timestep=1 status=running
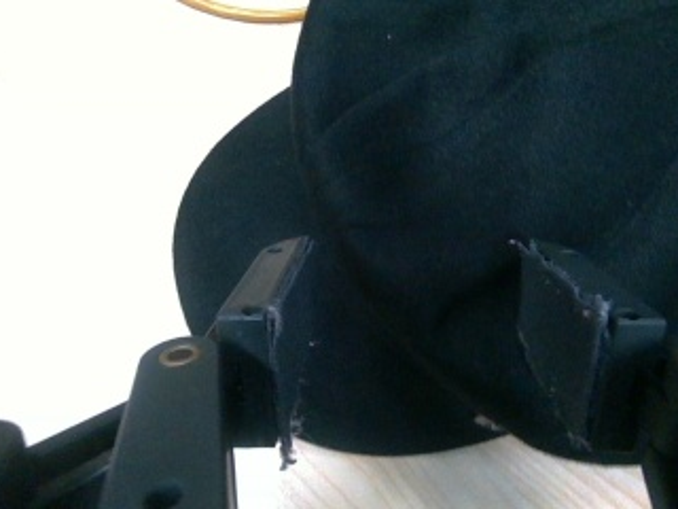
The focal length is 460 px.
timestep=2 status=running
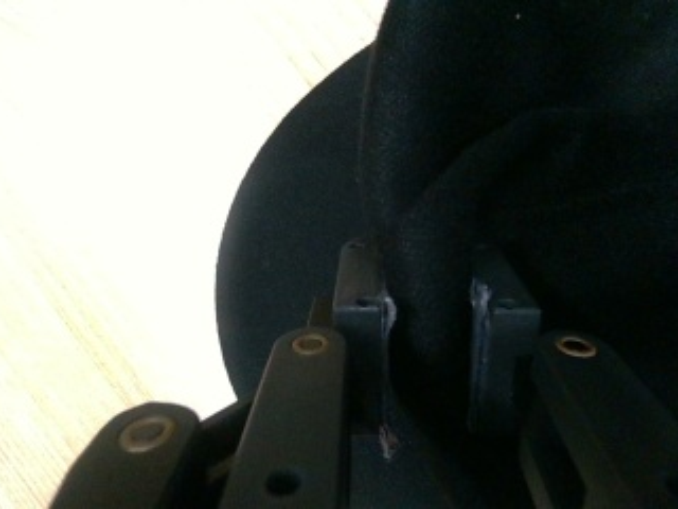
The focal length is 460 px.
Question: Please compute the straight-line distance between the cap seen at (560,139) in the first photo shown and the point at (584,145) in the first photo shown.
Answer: approximately 0.8cm

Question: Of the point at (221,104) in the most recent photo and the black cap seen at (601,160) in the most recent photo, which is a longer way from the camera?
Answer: the point at (221,104) in the most recent photo

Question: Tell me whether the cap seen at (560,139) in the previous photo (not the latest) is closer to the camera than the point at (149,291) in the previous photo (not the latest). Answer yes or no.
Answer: yes

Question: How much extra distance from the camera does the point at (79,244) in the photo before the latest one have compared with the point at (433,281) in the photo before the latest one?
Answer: approximately 6.2cm

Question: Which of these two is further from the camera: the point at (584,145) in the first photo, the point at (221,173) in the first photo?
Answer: the point at (221,173) in the first photo

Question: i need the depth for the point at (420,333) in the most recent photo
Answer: approximately 8.6cm

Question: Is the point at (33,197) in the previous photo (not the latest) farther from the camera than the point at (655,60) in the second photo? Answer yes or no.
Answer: yes

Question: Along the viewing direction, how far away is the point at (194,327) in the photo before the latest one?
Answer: approximately 18.4cm

